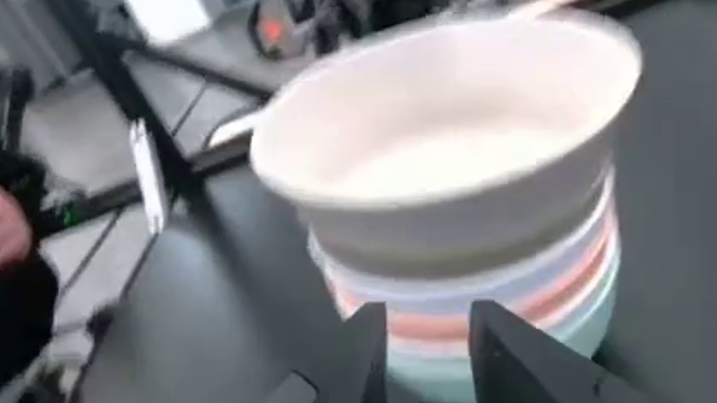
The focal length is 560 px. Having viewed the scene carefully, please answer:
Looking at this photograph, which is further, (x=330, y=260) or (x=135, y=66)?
(x=135, y=66)

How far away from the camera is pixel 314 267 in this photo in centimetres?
49.4

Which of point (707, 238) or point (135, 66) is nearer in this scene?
point (707, 238)

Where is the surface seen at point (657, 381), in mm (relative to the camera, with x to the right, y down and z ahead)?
(157, 94, 281)

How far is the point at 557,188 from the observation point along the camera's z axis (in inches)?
7.56

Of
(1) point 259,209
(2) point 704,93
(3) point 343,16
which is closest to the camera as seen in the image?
(2) point 704,93

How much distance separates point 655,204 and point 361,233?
0.274 meters

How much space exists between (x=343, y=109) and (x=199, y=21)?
4.723 m

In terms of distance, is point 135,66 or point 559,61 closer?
point 559,61

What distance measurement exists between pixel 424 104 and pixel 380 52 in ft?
0.127

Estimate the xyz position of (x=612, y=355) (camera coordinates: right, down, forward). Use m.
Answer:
(0.143, 0.087, 0.304)

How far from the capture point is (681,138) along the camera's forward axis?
428mm

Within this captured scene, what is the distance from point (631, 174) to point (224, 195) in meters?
0.472

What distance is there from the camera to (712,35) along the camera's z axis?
1.731ft

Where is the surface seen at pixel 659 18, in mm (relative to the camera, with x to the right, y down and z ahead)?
(329, -200, 603)

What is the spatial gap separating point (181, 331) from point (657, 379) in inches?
15.07

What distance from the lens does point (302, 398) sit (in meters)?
0.065

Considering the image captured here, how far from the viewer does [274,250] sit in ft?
1.785

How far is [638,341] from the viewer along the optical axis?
11.96 inches

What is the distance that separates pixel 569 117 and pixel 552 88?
0.018 metres

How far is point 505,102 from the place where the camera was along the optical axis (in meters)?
0.298

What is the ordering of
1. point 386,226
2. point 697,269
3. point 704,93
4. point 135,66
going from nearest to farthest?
1. point 386,226
2. point 697,269
3. point 704,93
4. point 135,66

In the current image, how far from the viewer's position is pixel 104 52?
0.691 metres
